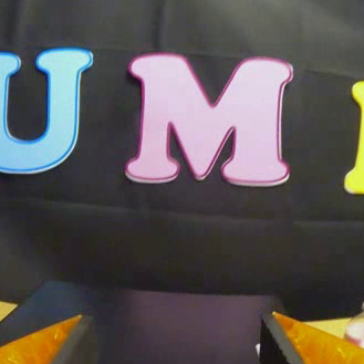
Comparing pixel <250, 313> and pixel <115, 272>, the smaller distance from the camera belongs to pixel <250, 313>.
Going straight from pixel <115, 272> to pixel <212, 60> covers 59.3 centimeters.
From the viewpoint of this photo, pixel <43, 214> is 78.6 centimeters away.
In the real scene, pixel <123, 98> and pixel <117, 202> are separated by 26.1 centimeters, point to point.
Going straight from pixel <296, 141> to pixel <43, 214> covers 60.2 centimeters.
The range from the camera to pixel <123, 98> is 75.9 centimeters.
